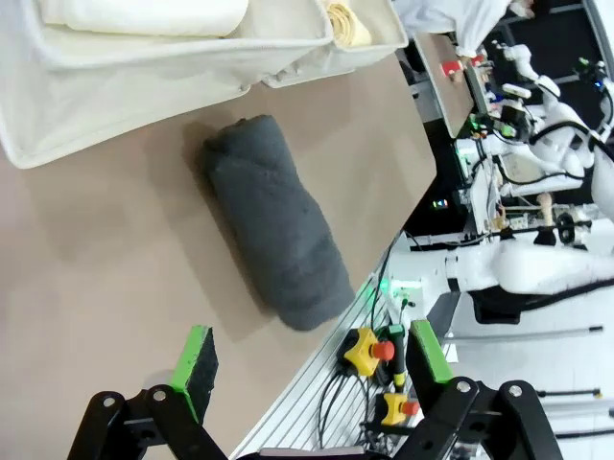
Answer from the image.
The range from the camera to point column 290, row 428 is 57.4 centimetres.
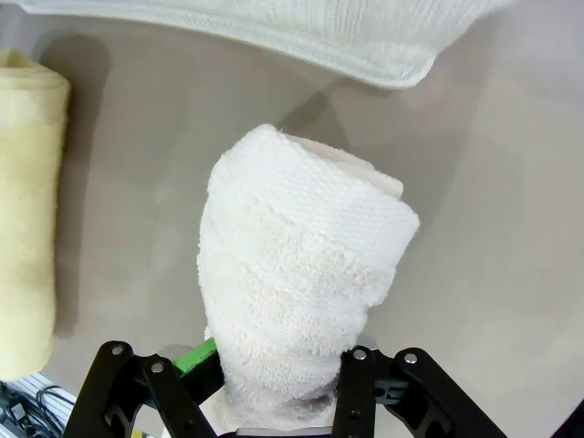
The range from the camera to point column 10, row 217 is 13.2 centimetres.
